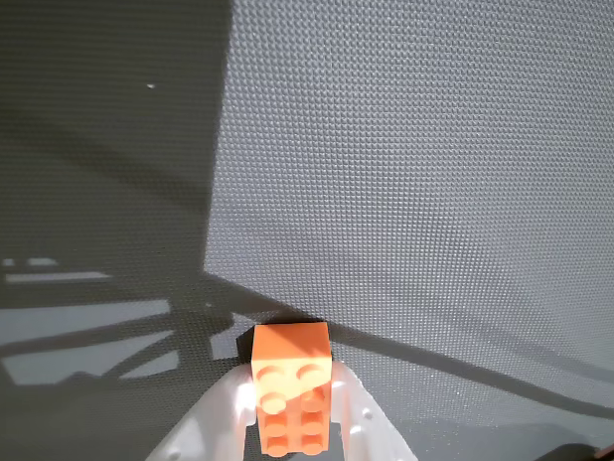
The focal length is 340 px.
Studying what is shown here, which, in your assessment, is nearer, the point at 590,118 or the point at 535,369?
the point at 590,118

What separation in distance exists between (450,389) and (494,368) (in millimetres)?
15

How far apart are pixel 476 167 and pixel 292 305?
5.6 centimetres

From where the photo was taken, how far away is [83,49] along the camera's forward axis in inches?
2.52

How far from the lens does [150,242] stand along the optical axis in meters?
0.079

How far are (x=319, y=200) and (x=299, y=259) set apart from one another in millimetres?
16

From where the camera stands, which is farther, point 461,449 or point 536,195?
point 461,449

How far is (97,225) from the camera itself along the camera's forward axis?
0.250 ft

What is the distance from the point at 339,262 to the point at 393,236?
1.5 cm

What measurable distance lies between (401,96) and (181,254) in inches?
2.38

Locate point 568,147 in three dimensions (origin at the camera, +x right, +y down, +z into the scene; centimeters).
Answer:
(5.9, -1.9, 8.4)

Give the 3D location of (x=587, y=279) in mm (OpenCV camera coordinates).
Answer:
(77, 14, 100)

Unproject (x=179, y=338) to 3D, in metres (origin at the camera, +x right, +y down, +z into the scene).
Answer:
(-0.036, 0.030, 0.093)

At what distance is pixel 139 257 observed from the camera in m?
0.081

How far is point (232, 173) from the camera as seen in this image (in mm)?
76

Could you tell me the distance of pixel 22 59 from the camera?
0.207 feet

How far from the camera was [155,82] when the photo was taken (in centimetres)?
6.8

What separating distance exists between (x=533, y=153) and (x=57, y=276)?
116 millimetres

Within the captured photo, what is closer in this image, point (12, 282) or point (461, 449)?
point (12, 282)

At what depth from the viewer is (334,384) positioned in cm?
9.1

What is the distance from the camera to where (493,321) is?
0.334 feet
